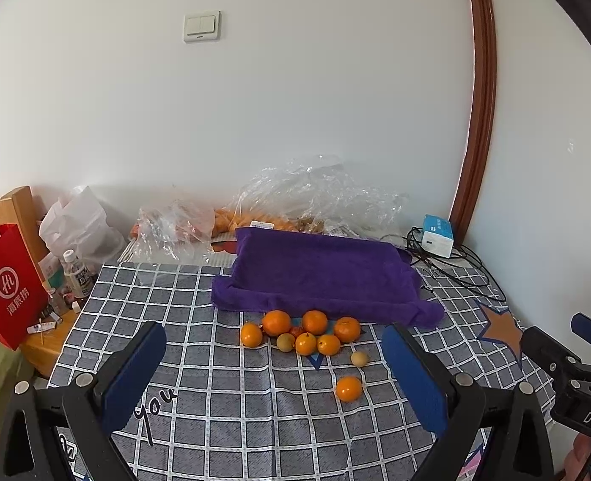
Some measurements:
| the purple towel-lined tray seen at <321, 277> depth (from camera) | 502 millimeters |
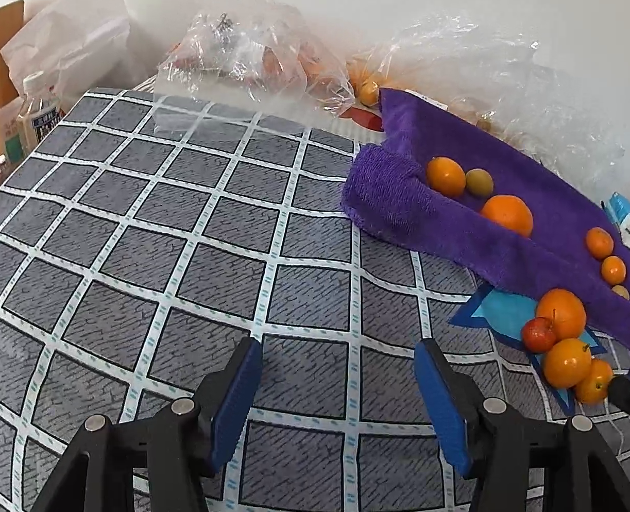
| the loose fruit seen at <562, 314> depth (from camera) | 157 millimeters |
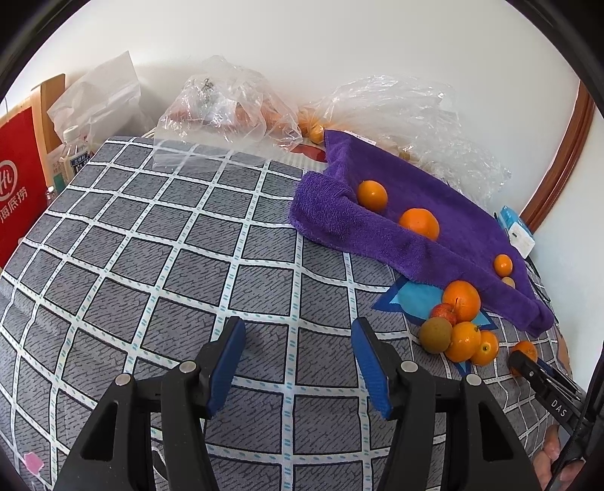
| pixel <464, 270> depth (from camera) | 176 millimeters |
